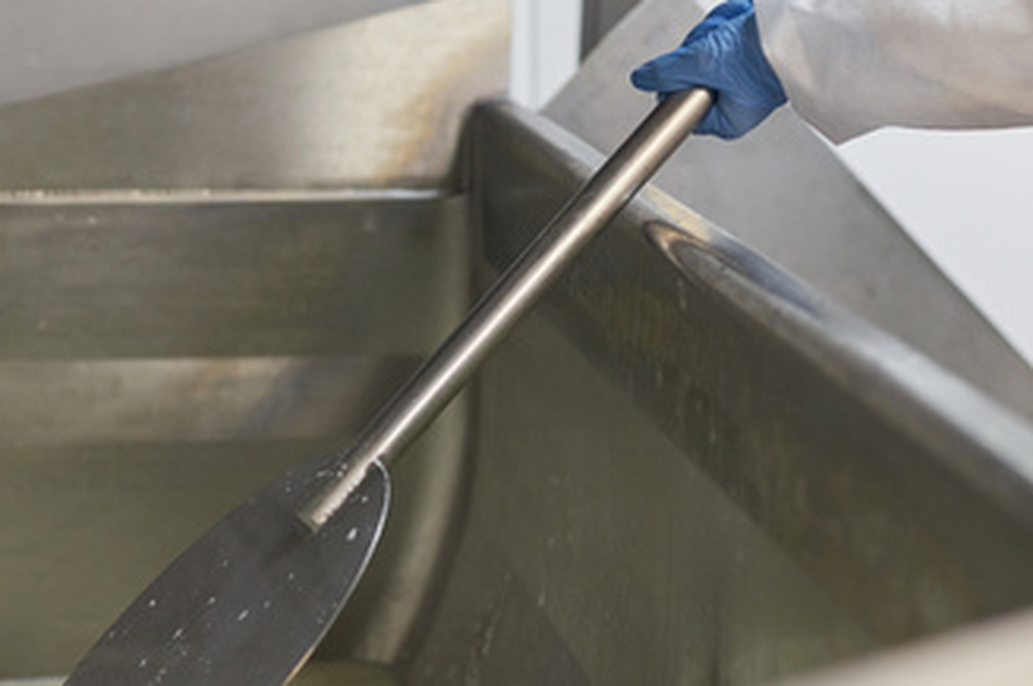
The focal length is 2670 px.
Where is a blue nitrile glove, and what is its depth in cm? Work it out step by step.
Pixel: (719, 70)
Endpoints: (710, 11), (741, 136)
Apparent span = √((741 - 710)² + (136 - 11)²) = 129 px
True span ≈ 9.4 cm
Depth = focal length · true span / apparent span = 2670 · 9.4 / 129 = 194.6 cm
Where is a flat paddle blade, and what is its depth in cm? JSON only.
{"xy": [177, 678], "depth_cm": 167.4}
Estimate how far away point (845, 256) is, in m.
2.523
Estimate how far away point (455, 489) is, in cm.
247.0
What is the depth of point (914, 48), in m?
1.800
